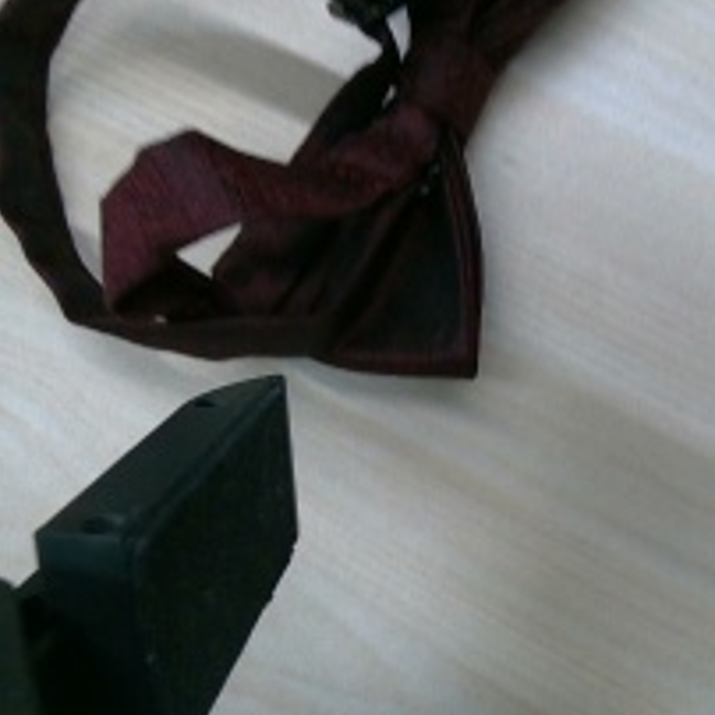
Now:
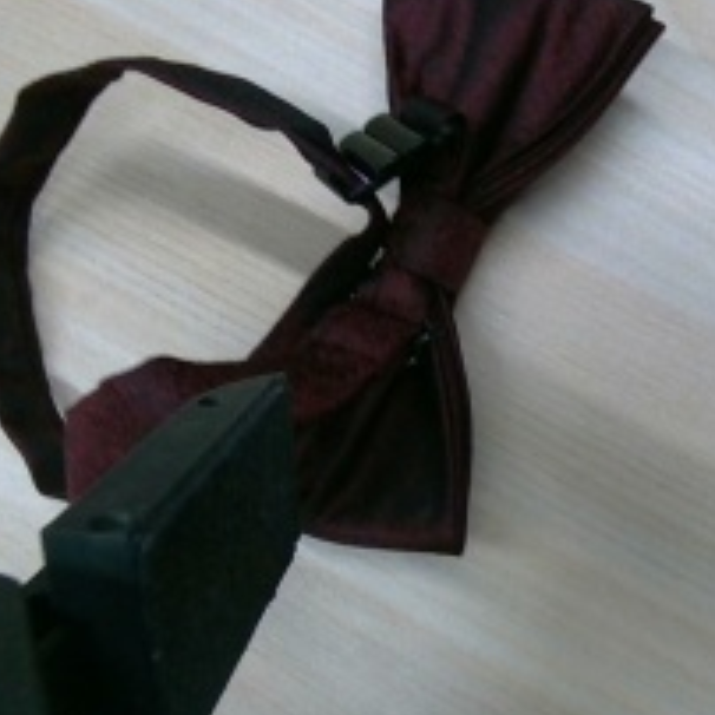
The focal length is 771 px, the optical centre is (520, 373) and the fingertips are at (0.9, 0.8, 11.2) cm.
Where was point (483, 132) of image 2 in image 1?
out of view
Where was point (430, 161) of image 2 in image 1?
out of view
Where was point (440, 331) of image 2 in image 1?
[451, 166]
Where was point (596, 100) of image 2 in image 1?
out of view
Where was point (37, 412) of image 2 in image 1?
[61, 253]
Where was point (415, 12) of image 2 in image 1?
out of view
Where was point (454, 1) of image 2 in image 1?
out of view
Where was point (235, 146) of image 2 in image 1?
[247, 4]
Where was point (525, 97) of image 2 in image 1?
out of view
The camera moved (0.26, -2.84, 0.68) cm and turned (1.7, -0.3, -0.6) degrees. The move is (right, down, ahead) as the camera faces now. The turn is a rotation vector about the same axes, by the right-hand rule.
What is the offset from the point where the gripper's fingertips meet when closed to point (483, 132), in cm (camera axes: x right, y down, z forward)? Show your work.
Same point in image 1: out of view, so can't triangulate
Depth: about 14.8 cm
Right of the camera = (x - centre x) * depth / focal length = (483 - 520) * 14.8 / 771 = -0.7 cm
Down from the camera = (y - centre y) * depth / focal length = (132 - 373) * 14.8 / 771 = -4.6 cm
From the fingertips = (right, down, depth) - fingertips = (-0.7, -4.6, 14.8) - (0.9, 0.8, 11.2) = (-1.6, -5.4, 3.6) cm
Between the fingers? no
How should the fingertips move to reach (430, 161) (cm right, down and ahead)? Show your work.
Same point in image 1: out of view, so can't triangulate
Depth: about 13.7 cm
Right of the camera = (x - centre x) * depth / focal length = (430 - 520) * 13.7 / 771 = -1.6 cm
Down from the camera = (y - centre y) * depth / focal length = (161 - 373) * 13.7 / 771 = -3.8 cm
From the fingertips = (right, down, depth) - fingertips = (-1.6, -3.8, 13.7) - (0.9, 0.8, 11.2) = (-2.5, -4.6, 2.5) cm
Between the fingers? no
